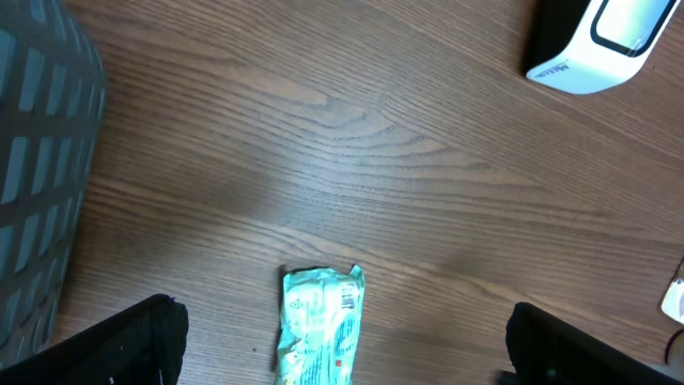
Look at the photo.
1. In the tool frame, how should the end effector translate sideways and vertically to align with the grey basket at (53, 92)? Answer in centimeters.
13.1 centimeters left, 4.5 centimeters up
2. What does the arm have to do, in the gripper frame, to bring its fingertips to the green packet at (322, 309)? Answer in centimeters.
1.8 centimeters left, 15.3 centimeters down, 15.8 centimeters forward
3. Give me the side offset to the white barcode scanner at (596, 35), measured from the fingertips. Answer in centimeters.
22.1 centimeters right
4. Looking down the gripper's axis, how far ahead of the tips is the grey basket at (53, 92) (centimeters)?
About 9.0 centimeters
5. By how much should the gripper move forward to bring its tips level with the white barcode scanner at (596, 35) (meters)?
About 0.259 meters
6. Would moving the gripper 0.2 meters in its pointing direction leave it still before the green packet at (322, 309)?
No
